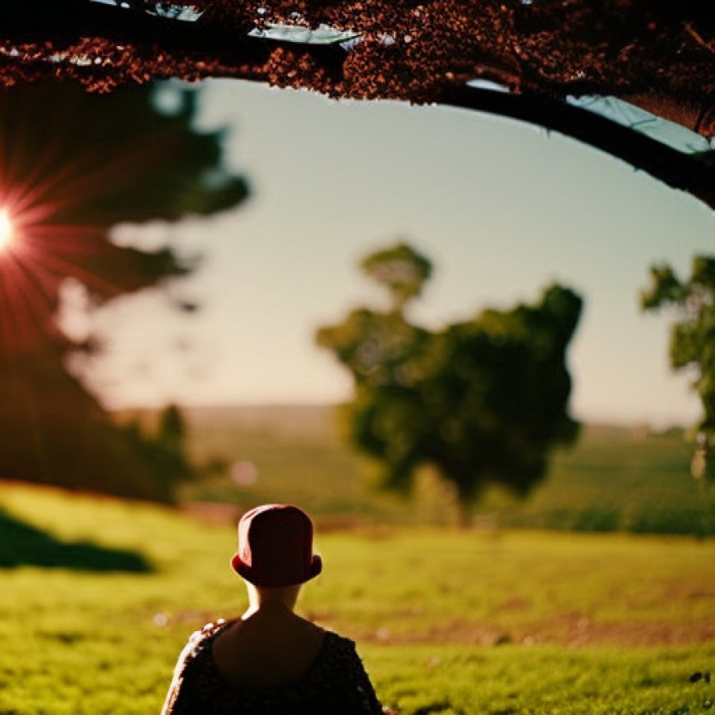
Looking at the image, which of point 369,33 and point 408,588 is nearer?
point 369,33

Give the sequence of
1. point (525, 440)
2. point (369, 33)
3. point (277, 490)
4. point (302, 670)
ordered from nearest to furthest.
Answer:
point (302, 670)
point (369, 33)
point (525, 440)
point (277, 490)

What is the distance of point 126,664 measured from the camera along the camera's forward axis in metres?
9.21

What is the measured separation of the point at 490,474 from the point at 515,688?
31.6m

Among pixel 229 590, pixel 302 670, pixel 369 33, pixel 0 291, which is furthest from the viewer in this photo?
pixel 0 291

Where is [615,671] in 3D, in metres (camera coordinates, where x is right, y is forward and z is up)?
(2.26, 8.07, -2.74)

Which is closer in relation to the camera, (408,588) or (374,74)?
(374,74)

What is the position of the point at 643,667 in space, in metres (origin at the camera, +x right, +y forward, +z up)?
(2.53, 8.14, -2.74)

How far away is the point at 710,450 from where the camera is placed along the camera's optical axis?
34.7 feet

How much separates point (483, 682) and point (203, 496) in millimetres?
42833

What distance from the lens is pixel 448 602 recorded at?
1472 centimetres

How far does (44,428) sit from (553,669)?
2433 centimetres

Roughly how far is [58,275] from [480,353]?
18116 mm

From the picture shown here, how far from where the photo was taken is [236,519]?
29.5 m

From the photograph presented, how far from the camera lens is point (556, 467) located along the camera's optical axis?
186 feet

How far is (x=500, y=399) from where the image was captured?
1517 inches

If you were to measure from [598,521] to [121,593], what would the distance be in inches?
1208

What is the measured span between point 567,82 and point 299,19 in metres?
2.00

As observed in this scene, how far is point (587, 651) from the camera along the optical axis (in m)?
9.30

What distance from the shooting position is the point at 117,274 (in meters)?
29.1

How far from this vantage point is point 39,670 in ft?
28.8

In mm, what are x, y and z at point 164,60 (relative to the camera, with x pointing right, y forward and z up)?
(-1358, 6500, 2093)

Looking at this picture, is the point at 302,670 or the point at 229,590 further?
the point at 229,590
